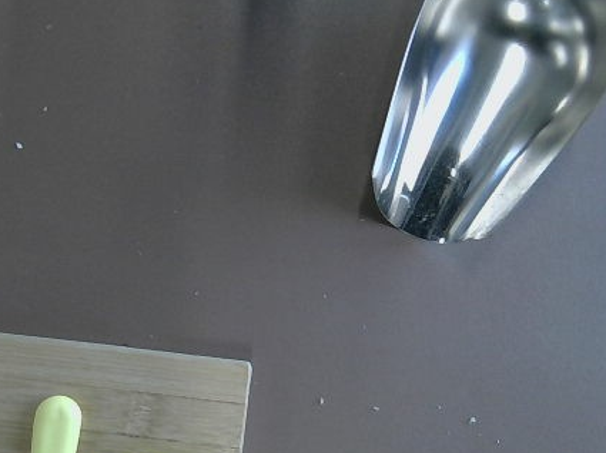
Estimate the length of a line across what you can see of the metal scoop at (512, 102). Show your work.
Physical span ≈ 9.2 cm
Edge pixels: (400, 70), (582, 123)
Span in the image = sqrt((582 - 400)^2 + (123 - 70)^2) = 190 px
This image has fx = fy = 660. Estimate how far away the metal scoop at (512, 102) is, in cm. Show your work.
Depth = focal length * physical span / span in the image = 660 * 9.2 / 190 = 32.0 cm
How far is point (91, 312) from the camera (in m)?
0.34
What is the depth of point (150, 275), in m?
0.35
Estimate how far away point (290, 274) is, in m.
0.35
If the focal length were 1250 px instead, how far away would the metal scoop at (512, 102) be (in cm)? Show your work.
Depth = focal length * physical span / span in the image = 1250 * 9.2 / 190 = 60.5 cm
